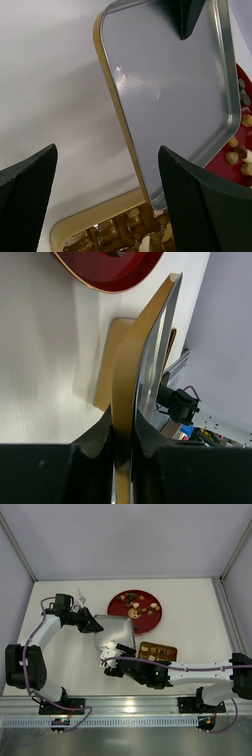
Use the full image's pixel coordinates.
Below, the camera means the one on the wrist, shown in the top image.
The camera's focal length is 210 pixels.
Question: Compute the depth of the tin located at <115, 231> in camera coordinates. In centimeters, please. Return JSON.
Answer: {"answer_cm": 26.7}

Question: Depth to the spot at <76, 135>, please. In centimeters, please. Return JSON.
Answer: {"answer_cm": 29.0}

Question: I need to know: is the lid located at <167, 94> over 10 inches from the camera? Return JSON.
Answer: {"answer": false}

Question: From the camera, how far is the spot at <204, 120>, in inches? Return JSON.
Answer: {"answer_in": 9.6}

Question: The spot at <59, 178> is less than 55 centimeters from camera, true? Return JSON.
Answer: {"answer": true}

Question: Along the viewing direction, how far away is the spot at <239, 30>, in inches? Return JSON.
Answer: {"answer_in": 22.3}

